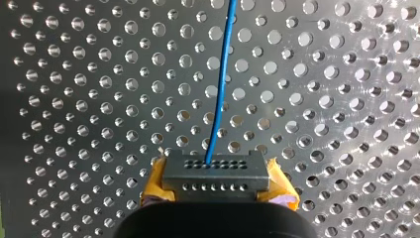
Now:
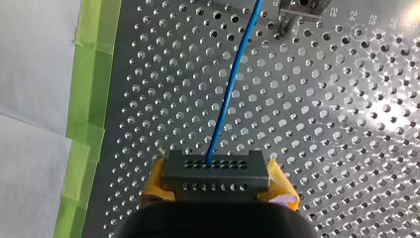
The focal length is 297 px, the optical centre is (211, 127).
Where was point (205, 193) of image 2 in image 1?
moved
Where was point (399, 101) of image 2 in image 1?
out of view
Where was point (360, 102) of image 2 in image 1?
out of view
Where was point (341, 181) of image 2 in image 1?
[395, 62]
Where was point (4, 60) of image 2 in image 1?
out of view
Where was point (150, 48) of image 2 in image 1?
out of view
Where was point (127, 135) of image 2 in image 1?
[28, 48]
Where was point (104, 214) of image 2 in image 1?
[25, 184]
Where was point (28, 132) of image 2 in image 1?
out of view
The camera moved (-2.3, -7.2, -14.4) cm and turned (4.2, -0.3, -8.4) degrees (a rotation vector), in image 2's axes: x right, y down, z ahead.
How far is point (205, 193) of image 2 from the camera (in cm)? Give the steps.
Match in image 1: it moved, so can't triangulate
Estimated depth ≈ 11.7 cm
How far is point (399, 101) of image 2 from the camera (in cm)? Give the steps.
Match in image 1: out of view, so can't triangulate
Estimated depth ≈ 31.7 cm
